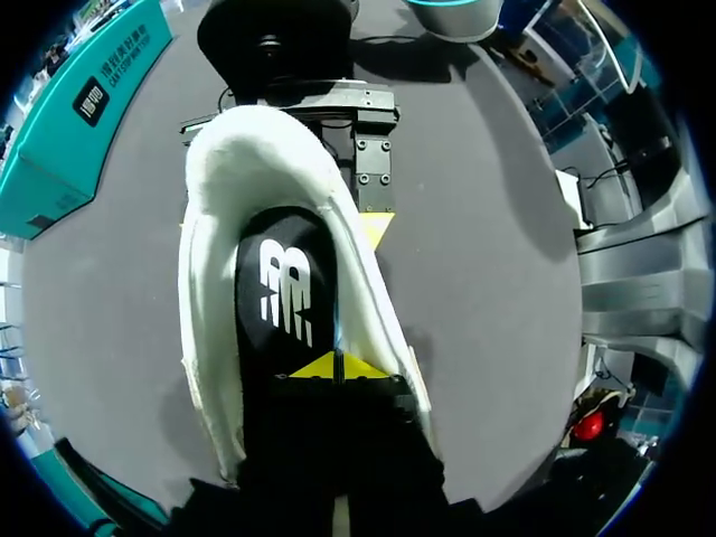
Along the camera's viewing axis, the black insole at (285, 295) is 13.0 centimetres out.
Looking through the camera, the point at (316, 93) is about 10.2 centimetres away.
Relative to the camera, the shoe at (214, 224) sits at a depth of 8.7 centimetres.
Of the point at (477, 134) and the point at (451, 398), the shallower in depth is the point at (451, 398).
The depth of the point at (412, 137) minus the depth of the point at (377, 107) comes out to 8.9 centimetres.
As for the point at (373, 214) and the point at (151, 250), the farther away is the point at (151, 250).
